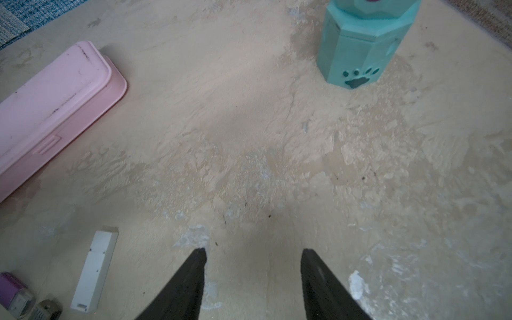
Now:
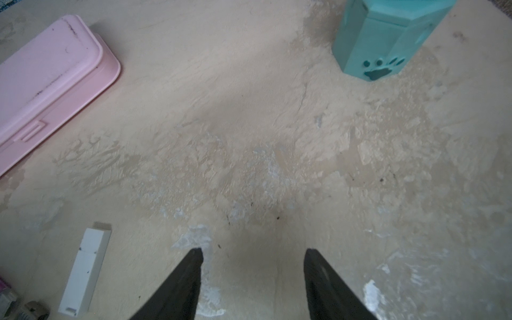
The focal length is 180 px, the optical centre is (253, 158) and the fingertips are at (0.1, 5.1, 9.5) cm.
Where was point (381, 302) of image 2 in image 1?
[365, 291]
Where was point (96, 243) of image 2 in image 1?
[105, 244]
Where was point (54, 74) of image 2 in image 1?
[68, 93]
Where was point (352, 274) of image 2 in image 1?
[338, 265]
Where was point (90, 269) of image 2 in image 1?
[99, 268]
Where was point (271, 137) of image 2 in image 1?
[262, 143]
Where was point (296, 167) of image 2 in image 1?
[286, 169]
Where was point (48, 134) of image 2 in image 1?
[62, 147]
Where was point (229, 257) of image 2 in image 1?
[225, 253]
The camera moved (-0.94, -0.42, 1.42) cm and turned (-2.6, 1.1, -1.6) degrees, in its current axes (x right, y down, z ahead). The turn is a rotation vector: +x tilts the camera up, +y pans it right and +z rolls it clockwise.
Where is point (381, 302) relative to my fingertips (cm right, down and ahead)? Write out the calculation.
Match in image 1: (365, 291)
Lens distortion: small
Without the rotation = (365, 291) rotated by (2.6, -1.1, 1.6) degrees = (353, 280)
Parallax in x = 353 - 381 = -28 px
Pixels from centre = 353 - 253 = 100 px
Depth = (focal length · move right - pixels from centre · move ahead) / parallax = (180 · (-0.94) - 100 · 1.42) / (-28) = (-169.2 - 142) / (-28) = -311.2 / (-28) = 11.1 cm
Right of the camera ≈ 8.0 cm
Down from the camera ≈ 8.3 cm
From the fingertips = (right, down, depth) - fingertips = (8.0, 8.3, 11.1) - (0.1, 5.1, 9.5) = (7.9, 3.2, 1.6) cm
Is that point where the fingertips would close? no
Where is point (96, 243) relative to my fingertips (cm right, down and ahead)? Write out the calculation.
Match in image 1: (105, 244)
Lens distortion: small
Without the rotation = (105, 244) rotated by (2.6, -1.1, 1.6) degrees = (100, 231)
Parallax in y = 231 - 243 = -12 px
Pixels from centre = 231 - 158 = 73 px
Depth = (focal length · move down - pixels from centre · move ahead) / parallax = (180 · (-0.42) - 73 · 1.42) / (-12) = (-75.6 - 103.66) / (-12) = -179.26 / (-12) = 14.9 cm
Right of the camera ≈ -13.0 cm
Down from the camera ≈ 6.6 cm
From the fingertips = (right, down, depth) - fingertips = (-13.0, 6.6, 14.9) - (0.1, 5.1, 9.5) = (-13.1, 1.5, 5.4) cm
Is that point where the fingertips would close? no
